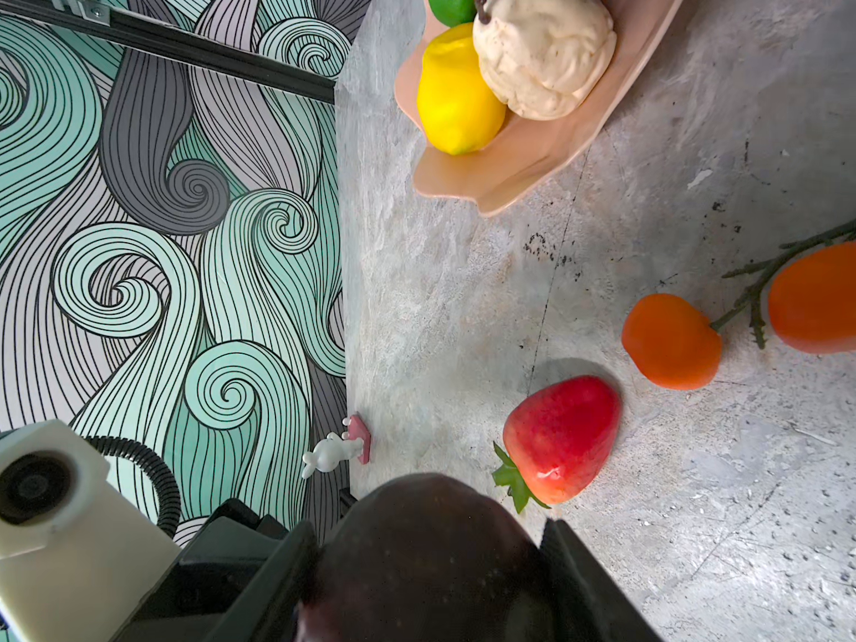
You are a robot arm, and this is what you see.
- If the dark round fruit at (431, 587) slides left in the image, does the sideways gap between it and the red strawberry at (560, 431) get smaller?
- No
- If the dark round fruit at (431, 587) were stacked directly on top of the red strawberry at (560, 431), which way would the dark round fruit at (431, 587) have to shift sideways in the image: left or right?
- Right
